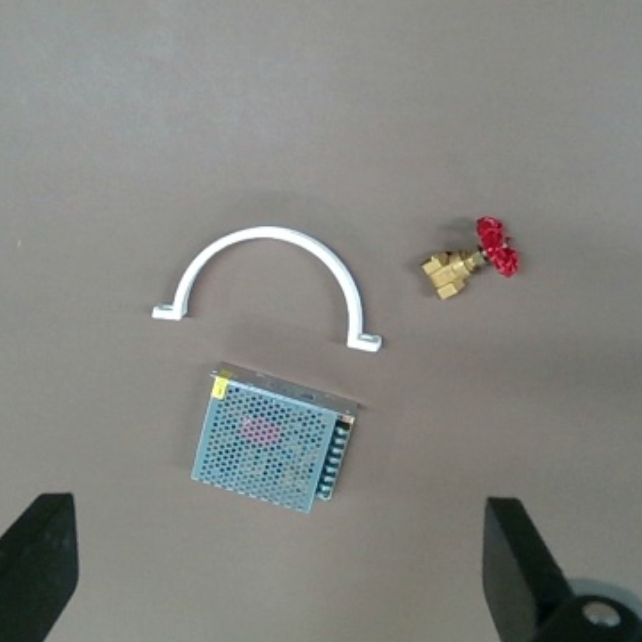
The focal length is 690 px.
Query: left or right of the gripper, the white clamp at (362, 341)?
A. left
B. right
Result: B
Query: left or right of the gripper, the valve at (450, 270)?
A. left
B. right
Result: B
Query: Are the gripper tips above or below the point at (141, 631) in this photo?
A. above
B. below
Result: A
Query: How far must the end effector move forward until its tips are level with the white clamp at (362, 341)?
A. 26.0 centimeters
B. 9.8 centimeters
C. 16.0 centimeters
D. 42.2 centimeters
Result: D
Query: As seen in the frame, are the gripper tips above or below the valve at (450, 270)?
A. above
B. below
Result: B
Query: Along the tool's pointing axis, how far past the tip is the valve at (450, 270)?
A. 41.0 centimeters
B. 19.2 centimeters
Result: A
